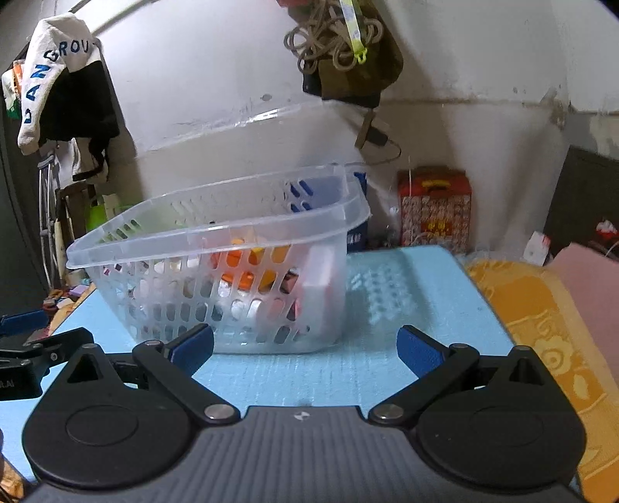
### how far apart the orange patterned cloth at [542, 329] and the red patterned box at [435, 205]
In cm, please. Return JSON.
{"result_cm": 59.0}

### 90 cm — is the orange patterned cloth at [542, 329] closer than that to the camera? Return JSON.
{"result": true}

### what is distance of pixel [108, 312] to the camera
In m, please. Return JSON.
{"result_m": 0.350}

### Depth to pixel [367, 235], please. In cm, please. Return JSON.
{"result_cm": 104.0}

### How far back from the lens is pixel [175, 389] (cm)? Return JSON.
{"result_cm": 6.2}

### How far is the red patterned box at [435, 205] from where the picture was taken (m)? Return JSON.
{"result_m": 0.915}

